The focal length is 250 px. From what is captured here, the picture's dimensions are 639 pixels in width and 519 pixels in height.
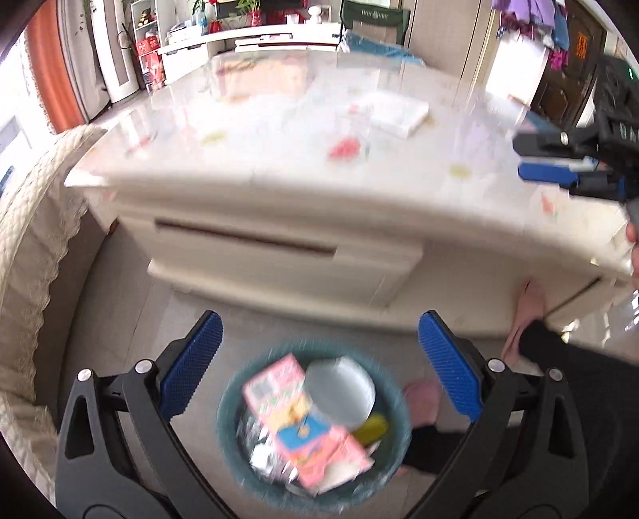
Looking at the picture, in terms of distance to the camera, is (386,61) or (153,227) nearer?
(153,227)

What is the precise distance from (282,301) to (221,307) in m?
0.19

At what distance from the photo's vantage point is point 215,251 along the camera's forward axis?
1.244ft

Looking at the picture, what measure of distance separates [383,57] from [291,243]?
0.67m

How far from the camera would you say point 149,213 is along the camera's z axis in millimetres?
329

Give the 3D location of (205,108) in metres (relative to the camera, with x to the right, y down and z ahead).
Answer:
(-0.177, -0.216, 0.304)

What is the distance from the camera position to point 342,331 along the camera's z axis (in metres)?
0.56

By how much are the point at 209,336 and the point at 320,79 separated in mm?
458

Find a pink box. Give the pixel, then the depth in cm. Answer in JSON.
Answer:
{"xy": [304, 423], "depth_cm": 23.3}

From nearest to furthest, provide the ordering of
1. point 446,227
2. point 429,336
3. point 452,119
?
point 429,336 < point 446,227 < point 452,119

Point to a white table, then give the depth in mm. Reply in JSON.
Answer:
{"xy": [280, 168], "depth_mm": 218}

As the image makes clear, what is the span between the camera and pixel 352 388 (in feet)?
0.94

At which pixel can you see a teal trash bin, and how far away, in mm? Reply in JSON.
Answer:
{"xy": [230, 415], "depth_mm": 243}

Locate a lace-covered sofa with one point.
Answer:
(24, 248)

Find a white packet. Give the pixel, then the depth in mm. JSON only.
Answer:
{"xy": [399, 114], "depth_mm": 307}

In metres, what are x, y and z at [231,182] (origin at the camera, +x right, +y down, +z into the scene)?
(-0.084, -0.062, 0.213)

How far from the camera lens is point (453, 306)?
50.1 cm

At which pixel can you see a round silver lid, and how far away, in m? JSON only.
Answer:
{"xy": [340, 393], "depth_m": 0.278}

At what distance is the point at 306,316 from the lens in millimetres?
495

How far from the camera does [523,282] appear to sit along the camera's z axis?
1.775 ft

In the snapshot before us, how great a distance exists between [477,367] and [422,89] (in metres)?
0.53

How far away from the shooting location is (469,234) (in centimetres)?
21.7

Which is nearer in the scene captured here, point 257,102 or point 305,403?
point 305,403
